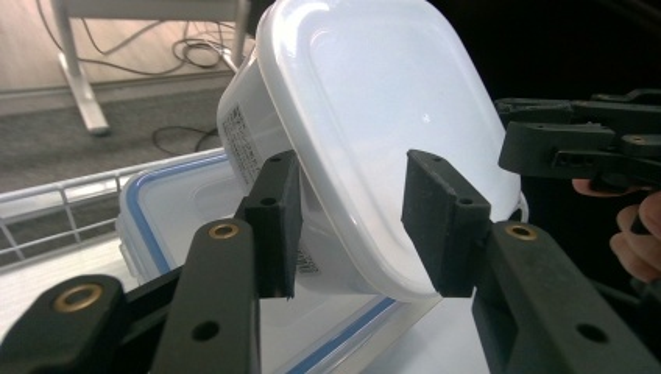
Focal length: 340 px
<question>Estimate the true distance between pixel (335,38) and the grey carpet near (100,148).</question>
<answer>Measured point to point, pixel (335,38) and the grey carpet near (100,148) are 137.0 centimetres apart.</answer>
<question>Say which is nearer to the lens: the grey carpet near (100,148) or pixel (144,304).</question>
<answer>In the depth comparison of the grey carpet near (100,148) and pixel (144,304), the closer one is pixel (144,304).</answer>
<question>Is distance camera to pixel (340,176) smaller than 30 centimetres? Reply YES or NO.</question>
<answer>YES.</answer>
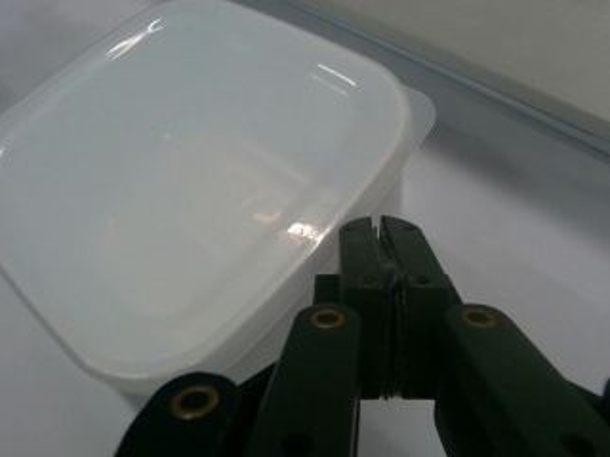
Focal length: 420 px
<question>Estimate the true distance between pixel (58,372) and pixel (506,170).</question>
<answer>Measured point to point, pixel (58,372) and pixel (506,170) are 19.9 centimetres apart.</answer>
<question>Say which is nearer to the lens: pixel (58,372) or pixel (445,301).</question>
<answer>In the depth comparison of pixel (58,372) and pixel (445,301), the closer one is pixel (445,301).</answer>
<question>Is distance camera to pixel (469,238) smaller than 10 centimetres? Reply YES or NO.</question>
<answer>NO.</answer>
